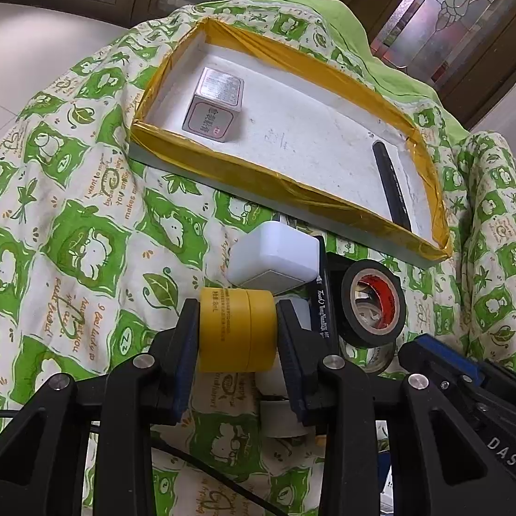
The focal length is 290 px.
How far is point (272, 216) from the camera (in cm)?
20.4
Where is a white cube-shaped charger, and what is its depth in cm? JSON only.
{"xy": [278, 258], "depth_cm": 14.4}
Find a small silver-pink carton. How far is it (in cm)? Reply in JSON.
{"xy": [215, 105], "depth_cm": 18.2}
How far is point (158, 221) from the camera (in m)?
0.158
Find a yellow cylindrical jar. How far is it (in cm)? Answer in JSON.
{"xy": [236, 330], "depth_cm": 10.3}
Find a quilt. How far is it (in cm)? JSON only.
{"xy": [23, 247], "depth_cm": 11.2}
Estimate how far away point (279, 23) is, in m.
0.313
